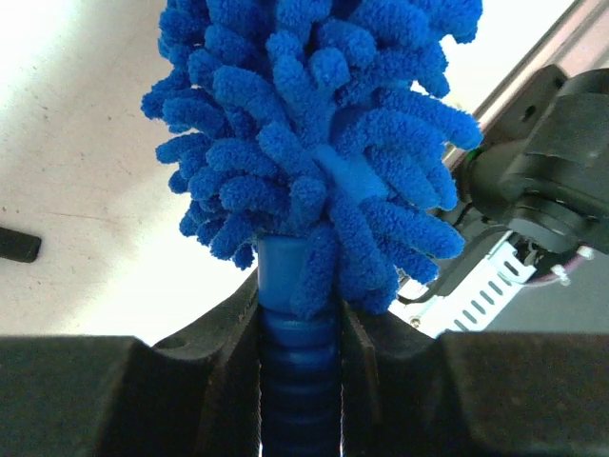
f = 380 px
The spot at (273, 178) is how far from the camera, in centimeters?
roughly 10.2 cm

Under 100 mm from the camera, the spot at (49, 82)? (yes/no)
no

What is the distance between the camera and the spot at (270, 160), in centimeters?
roughly 10.0 cm

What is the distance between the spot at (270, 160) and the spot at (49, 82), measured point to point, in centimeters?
roughly 25.9 cm

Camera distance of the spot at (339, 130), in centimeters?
roughly 10.1 cm

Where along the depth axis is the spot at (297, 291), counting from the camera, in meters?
roughly 0.102 m

